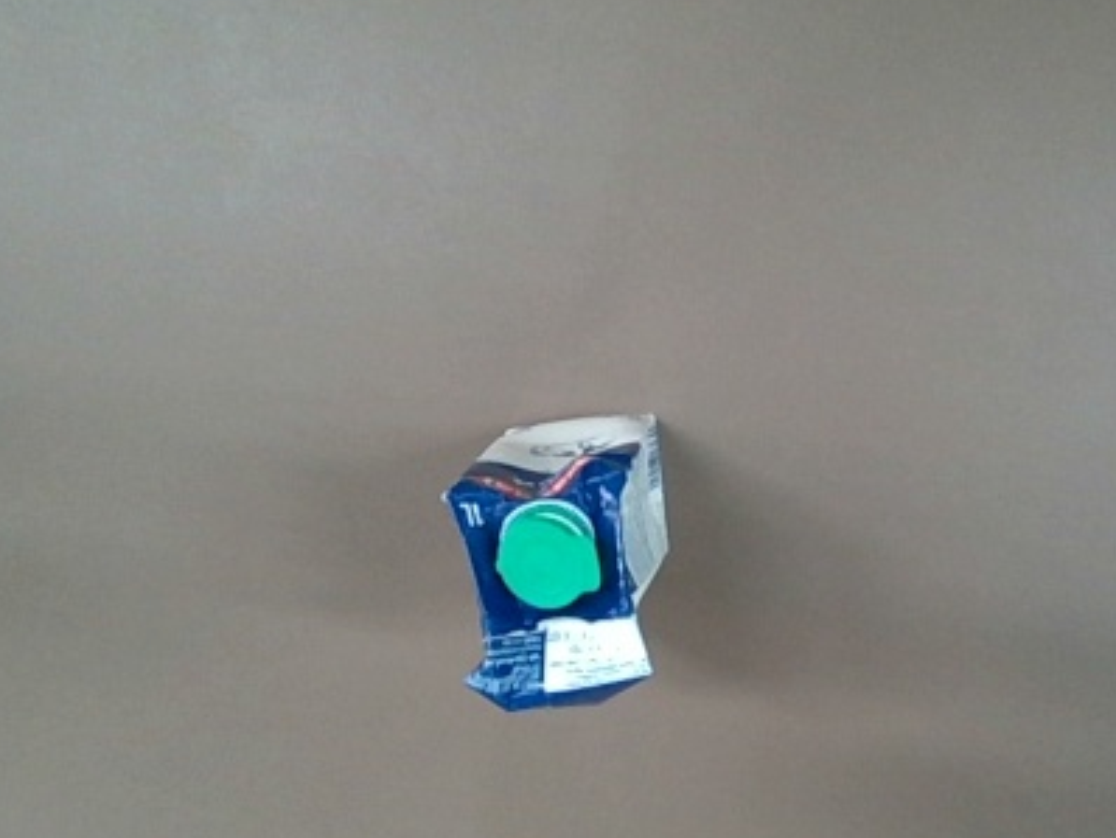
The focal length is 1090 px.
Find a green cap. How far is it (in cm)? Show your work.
Location: (548, 561)
Opposite edges: (548, 500), (548, 609)
Size in the image = 609 - 500 = 109 px
Physical size: about 3.5 cm
Depth = focal length * physical size / size in the image = 1090 * 3.5 / 109 = 35.0 cm
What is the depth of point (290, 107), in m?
0.518
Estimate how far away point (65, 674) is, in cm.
57.0
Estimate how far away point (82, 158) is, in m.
0.527
